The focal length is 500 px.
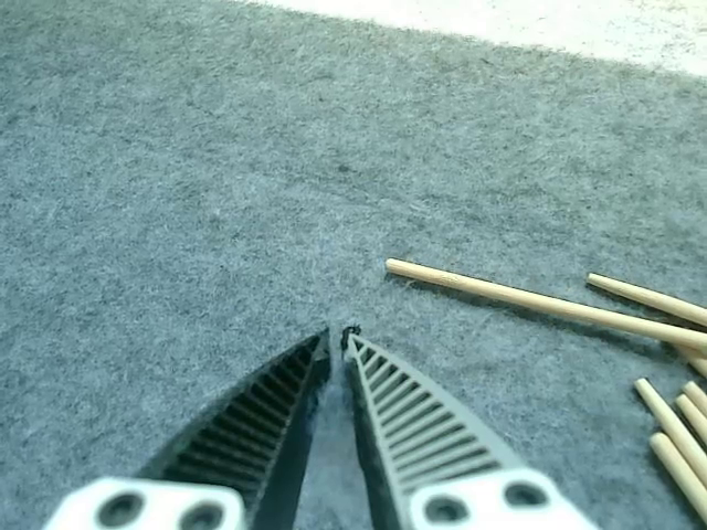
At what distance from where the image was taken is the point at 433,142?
22.9 centimetres

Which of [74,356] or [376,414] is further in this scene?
[74,356]

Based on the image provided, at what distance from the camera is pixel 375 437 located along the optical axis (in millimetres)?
98

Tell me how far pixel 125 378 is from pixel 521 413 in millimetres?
150

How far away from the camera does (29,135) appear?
27.7 cm

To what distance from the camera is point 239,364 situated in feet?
0.634

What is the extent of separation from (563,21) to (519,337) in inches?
6.83

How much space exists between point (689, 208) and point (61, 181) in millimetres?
286

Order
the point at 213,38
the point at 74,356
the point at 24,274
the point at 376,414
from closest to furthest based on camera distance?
the point at 376,414 → the point at 74,356 → the point at 24,274 → the point at 213,38

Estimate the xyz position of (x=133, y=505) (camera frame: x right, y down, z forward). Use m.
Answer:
(-0.032, 0.036, 0.074)

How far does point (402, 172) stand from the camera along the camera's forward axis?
0.223m

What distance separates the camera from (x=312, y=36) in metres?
0.279

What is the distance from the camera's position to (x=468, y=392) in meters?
0.174

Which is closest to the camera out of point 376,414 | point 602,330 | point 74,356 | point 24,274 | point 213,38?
point 376,414

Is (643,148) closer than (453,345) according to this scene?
No

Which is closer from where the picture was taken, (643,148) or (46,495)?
(46,495)

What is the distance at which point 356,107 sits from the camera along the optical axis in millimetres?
247

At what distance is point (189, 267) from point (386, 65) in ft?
0.468

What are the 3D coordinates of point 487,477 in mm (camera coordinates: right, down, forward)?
(21, 34, 79)

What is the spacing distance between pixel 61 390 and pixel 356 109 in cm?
17.9

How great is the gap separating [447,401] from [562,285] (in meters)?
0.104

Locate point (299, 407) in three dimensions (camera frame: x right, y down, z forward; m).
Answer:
(-0.011, 0.031, 0.109)

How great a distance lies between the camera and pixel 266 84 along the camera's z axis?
0.265 m
